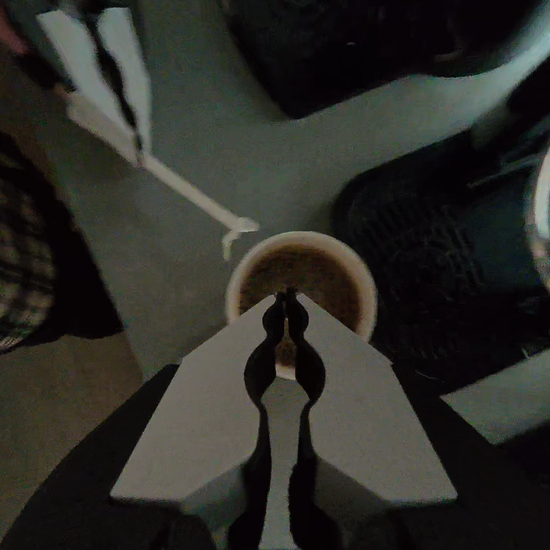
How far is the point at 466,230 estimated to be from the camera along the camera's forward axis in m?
0.319

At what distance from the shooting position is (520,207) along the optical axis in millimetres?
322

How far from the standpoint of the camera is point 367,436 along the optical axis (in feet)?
0.231

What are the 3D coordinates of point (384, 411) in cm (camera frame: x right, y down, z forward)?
(2.5, 3.1, 7.7)

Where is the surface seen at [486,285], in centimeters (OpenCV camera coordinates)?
(18.4, 1.2, 31.2)

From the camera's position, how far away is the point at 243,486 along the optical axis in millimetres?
65

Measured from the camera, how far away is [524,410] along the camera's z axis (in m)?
0.314

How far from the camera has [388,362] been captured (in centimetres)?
9.3

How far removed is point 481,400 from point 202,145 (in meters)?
0.342

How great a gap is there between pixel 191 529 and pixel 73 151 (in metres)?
0.363

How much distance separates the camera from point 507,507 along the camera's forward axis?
0.183 ft

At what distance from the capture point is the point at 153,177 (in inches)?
13.47

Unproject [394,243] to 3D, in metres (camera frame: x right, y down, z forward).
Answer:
(0.104, -0.024, 0.317)

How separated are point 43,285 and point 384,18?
0.478m

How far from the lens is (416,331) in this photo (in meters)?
0.306
